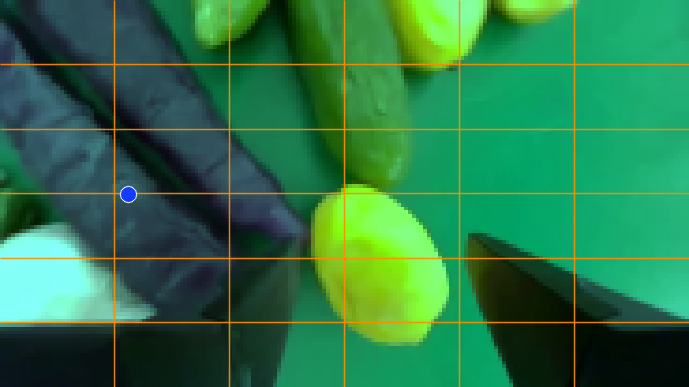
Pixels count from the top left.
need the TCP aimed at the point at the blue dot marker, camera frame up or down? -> up
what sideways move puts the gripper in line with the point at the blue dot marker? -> 87 mm left
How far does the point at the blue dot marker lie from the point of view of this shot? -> 124 mm
